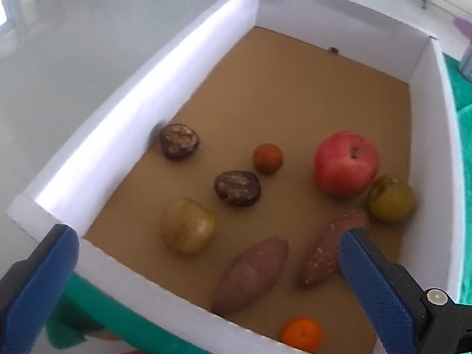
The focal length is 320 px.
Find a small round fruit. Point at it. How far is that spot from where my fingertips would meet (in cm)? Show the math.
Where the fingertips would meet: pixel (206, 221), depth ≈ 13.1 cm
Small round fruit: pixel (186, 225), depth ≈ 24.9 cm
Forward = object depth - fingertip depth = 24.9 - 13.1 = 11.8 cm
Right of the fingertips ≈ -1.7 cm
Down from the fingertips ≈ 3.6 cm
Straight-line distance = sqrt(forward^2 + right^2 + down^2) = sqrt(11.8^2 + (-1.7)^2 + 3.6^2) = 12.5 cm
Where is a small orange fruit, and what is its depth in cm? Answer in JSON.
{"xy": [268, 158], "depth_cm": 31.5}
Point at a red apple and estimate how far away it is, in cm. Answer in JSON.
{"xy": [345, 161], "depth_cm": 27.9}
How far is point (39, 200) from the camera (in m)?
0.20
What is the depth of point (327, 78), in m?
0.44
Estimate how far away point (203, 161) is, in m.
0.34
